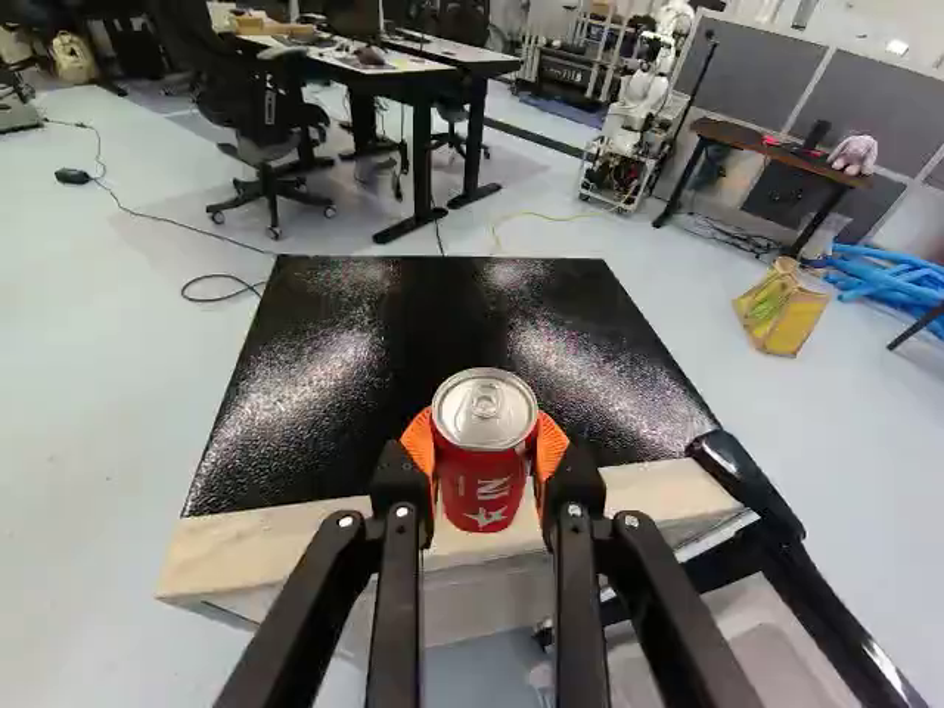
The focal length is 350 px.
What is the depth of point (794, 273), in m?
1.842
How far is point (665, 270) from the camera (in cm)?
222.8
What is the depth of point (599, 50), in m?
4.473
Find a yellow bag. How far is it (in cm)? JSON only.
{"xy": [778, 310], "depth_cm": 172.3}
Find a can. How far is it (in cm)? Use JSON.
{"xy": [483, 406], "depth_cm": 18.8}
